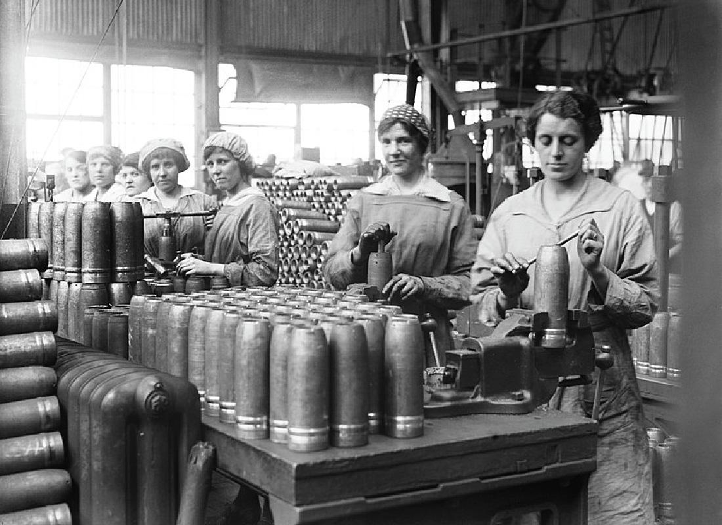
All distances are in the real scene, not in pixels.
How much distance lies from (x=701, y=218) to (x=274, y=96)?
45.5ft

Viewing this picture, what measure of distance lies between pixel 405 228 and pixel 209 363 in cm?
155

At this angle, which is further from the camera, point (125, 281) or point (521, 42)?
point (521, 42)

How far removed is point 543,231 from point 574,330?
0.50 m

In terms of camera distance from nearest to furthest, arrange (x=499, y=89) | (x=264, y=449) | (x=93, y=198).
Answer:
(x=264, y=449), (x=93, y=198), (x=499, y=89)

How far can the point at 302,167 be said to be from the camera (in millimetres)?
8859

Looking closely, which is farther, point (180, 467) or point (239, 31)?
point (239, 31)

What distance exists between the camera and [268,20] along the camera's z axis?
46.5 ft

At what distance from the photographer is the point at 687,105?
0.56 meters

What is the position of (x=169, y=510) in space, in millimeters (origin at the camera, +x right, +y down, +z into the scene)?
(-494, 639, 2283)

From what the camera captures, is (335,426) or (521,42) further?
(521,42)

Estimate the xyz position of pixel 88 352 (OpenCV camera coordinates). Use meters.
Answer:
(-0.87, 0.29, 2.83)

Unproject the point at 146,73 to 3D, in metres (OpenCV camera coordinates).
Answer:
(-3.24, -2.85, 13.37)

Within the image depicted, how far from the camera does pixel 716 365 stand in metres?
0.58

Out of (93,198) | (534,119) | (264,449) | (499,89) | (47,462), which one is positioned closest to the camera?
(264,449)

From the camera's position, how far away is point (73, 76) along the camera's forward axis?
42.7ft

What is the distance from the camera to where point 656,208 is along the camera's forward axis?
443 cm

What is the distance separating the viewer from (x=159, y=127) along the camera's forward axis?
1341 centimetres

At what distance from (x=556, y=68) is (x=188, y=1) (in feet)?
19.7

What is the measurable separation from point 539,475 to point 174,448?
0.92 m

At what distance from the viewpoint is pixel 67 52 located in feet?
41.9

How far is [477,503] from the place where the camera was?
85.1 inches

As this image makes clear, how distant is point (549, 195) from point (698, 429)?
2450 millimetres
